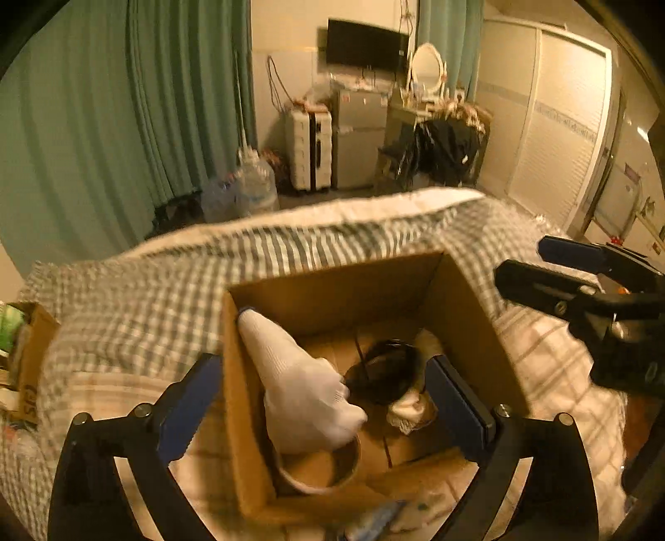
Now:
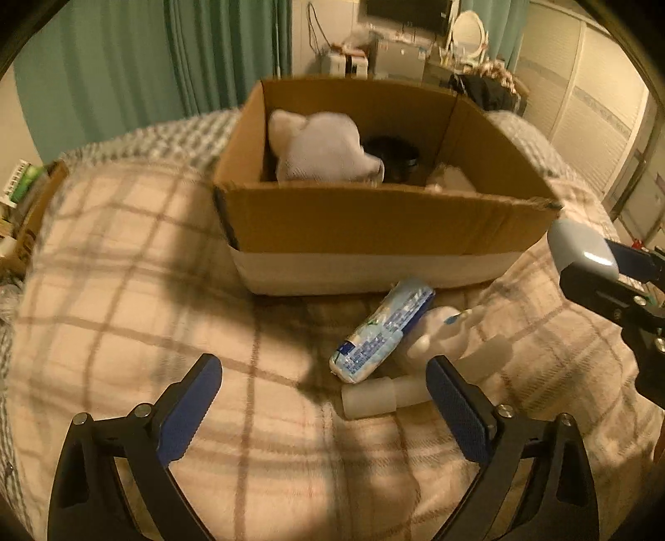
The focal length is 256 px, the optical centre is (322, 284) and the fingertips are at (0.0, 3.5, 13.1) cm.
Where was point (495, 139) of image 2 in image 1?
[475, 312]
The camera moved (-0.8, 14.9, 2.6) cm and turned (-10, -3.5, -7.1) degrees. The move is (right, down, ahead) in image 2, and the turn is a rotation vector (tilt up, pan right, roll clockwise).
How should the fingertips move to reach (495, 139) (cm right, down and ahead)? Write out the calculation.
In image 1: (475, 312)
Lens distortion: too large to triangulate
Estimated depth ~ 16.3 cm
Right of the camera ~ 15.5 cm
Down from the camera ~ -13.1 cm
Offset = (right, down, depth) - fingertips = (15.5, -13.1, 16.3) - (0.0, 3.5, 13.1) = (15.5, -16.6, 3.2) cm
Would the fingertips close on that exact spot? no
